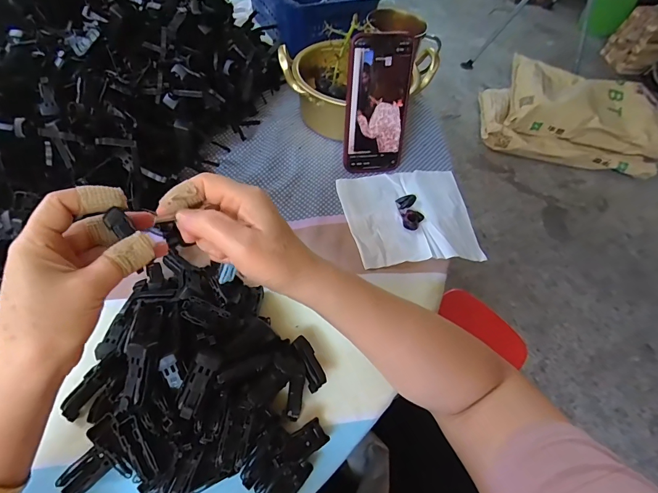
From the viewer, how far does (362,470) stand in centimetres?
62.6

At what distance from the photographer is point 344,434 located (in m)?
0.31

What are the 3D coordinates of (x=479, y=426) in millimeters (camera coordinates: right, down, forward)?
(120, 145, 312)

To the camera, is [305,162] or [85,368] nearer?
[85,368]

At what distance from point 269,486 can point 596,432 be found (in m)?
1.28

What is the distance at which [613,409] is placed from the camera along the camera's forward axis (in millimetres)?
1230

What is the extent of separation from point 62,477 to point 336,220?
341mm

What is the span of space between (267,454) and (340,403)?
0.248 feet

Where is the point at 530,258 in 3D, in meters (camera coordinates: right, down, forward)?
(0.787, 0.047, 1.539)

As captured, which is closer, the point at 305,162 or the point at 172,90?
the point at 172,90

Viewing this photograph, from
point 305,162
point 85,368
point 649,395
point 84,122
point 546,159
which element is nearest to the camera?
point 85,368

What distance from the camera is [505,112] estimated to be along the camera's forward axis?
1966mm

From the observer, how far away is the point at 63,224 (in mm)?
216

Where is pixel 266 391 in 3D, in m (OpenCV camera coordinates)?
(-0.050, 0.113, 0.286)

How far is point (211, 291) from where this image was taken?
1.088 feet

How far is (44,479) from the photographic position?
24.9 centimetres

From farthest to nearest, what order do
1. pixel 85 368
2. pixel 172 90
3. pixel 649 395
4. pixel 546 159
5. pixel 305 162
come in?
pixel 546 159 > pixel 649 395 > pixel 305 162 > pixel 172 90 > pixel 85 368

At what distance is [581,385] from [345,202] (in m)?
1.22

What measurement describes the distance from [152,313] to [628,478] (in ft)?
1.13

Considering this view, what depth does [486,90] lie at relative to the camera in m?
2.20

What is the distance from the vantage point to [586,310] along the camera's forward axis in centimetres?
140.1

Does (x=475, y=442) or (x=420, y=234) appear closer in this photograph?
(x=475, y=442)

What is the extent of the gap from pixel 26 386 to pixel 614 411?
5.012ft
